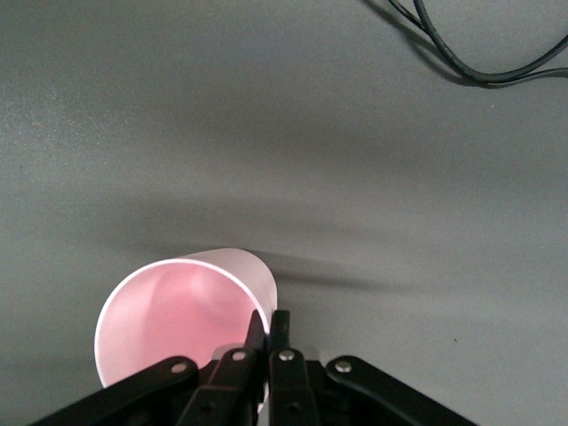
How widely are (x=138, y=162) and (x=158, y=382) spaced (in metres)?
0.148

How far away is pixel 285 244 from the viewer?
0.724 ft

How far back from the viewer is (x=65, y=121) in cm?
21.1

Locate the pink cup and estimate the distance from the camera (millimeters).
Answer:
(182, 314), 195 millimeters

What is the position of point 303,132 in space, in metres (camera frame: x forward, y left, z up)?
(0.214, -0.010, 0.051)

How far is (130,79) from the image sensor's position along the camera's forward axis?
8.25 inches

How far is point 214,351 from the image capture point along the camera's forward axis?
195 mm

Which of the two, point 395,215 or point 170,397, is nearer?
point 170,397

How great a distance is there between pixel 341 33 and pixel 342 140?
2.57 inches

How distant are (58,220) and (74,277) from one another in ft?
0.124

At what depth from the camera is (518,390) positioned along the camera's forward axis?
0.763 feet

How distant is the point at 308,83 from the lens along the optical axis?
0.695ft

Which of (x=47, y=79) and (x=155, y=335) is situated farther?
(x=47, y=79)

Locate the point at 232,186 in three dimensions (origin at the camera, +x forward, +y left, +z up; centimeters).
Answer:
(21.7, 3.4, 1.7)

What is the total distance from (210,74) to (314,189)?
0.096 meters

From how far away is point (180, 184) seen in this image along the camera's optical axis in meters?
0.216

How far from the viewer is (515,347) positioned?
230 millimetres

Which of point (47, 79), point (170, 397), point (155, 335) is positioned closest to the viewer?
point (170, 397)
